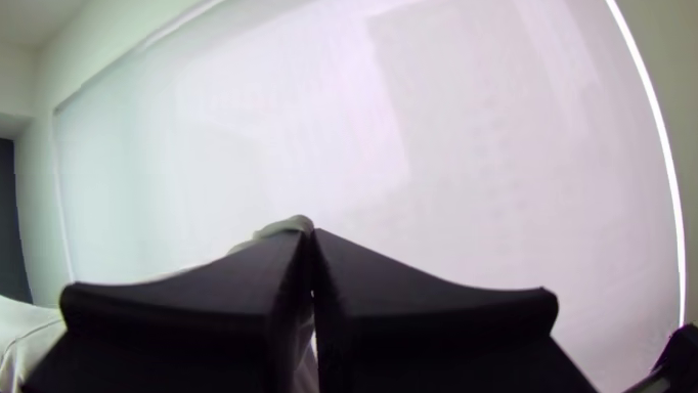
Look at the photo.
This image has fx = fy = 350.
Which is the more distant of the surface at (498, 24) and the surface at (91, 130)?
(a) the surface at (498, 24)
(b) the surface at (91, 130)
b

Is it the case that the surface at (114, 211) is closer to the camera than the surface at (192, 356)?
(a) No
(b) Yes
a

I'd like to know the distance between the surface at (484, 236) and the surface at (341, 97).
(a) 1.243 meters
(b) 0.724 meters
(c) 0.421 meters
c

Tell me how far into the scene the surface at (341, 97) sits, measured from the camera.
(a) 0.740 meters
(b) 0.428 meters
a

what's the real distance the surface at (192, 356) to the surface at (498, 24)
(a) 0.798 meters
(b) 0.382 meters
a

